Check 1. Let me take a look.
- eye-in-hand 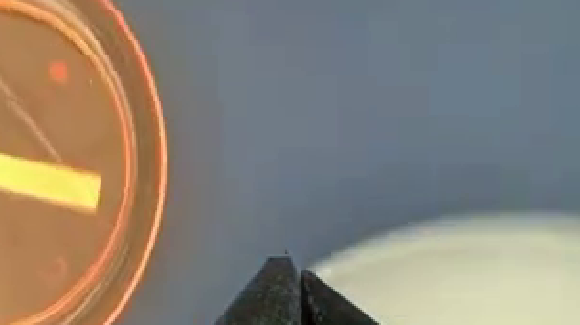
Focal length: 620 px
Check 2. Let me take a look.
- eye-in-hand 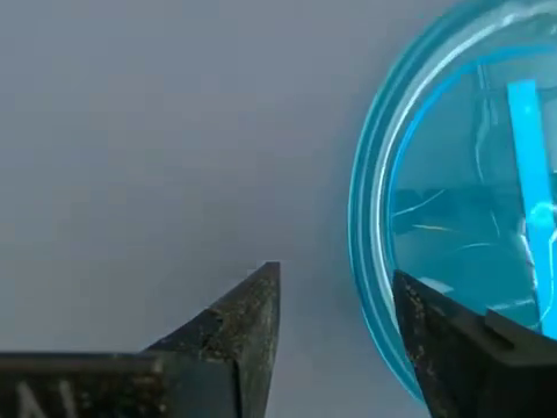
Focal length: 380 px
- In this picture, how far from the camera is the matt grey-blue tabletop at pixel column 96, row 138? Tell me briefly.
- It's about 4.1 inches away.
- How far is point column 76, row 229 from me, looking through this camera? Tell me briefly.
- 4.1 inches from the camera.
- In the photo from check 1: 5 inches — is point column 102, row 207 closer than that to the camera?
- No.
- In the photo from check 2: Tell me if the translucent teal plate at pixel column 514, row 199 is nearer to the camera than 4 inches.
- No.
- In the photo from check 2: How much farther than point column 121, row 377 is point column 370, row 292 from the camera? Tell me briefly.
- It's 3.2 inches farther away.
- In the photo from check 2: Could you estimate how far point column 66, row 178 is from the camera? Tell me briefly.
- 4.1 inches, roughly.
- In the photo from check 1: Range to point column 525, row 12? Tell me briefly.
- About 7.4 inches from the camera.
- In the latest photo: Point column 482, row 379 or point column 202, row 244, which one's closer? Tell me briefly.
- It looks like point column 482, row 379 is nearer.
